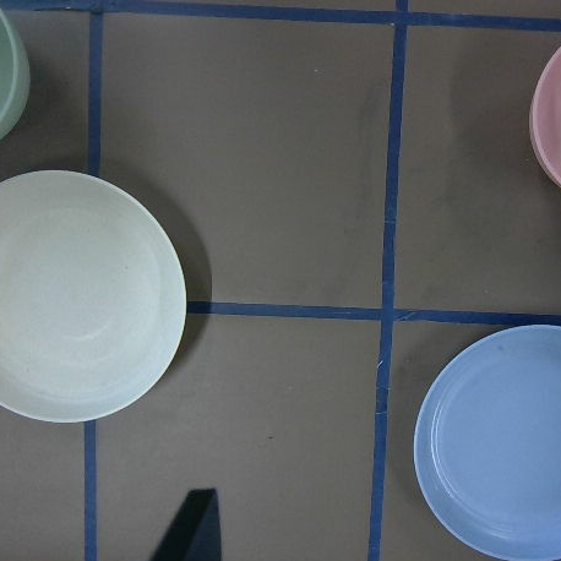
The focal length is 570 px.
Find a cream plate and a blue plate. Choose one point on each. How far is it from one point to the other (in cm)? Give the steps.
Cream plate: pixel (66, 295), depth: about 47.1 cm
Blue plate: pixel (535, 442), depth: about 48.8 cm
Difference in the image plane: about 41.3 cm
Depth difference = 48.8 - 47.1 = 1.7 cm
Straight-line distance = sqrt(difference in the image plane^2 + depth difference^2) = sqrt(41.3^2 + 1.7^2) = 41.3 cm
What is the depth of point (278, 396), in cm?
48.5
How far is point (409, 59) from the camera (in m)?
0.463
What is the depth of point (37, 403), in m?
0.469
